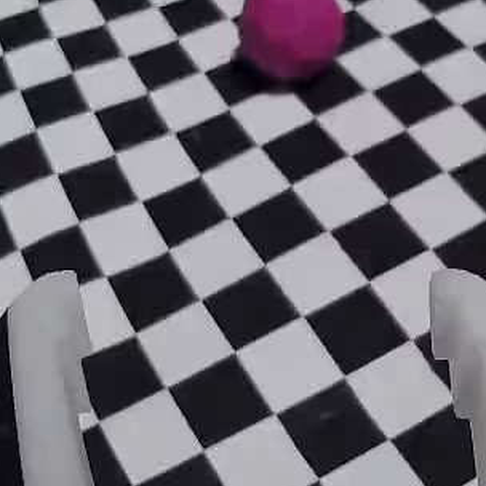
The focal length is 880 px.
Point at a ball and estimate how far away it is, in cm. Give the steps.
Pixel: (291, 24)
Edges: (239, 29), (346, 29)
Size in pixels = 346 - 239 = 107 px
True size: about 3.4 cm
Depth = focal length * true size / size in pixels = 880 * 3.4 / 107 = 28.0 cm
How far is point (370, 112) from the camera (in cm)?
27.4
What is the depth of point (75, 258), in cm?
23.5
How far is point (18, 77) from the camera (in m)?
0.278
